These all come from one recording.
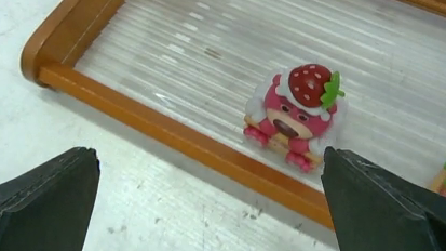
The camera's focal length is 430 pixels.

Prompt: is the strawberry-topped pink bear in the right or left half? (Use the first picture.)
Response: right

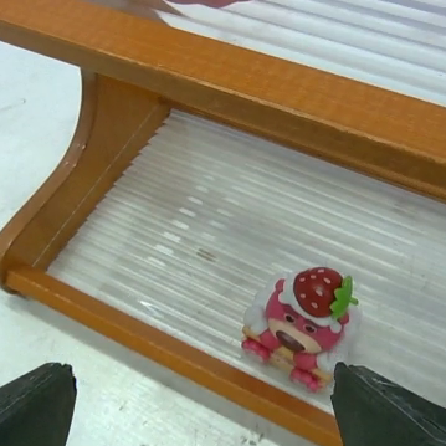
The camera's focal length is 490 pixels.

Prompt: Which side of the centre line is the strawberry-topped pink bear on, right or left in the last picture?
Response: right

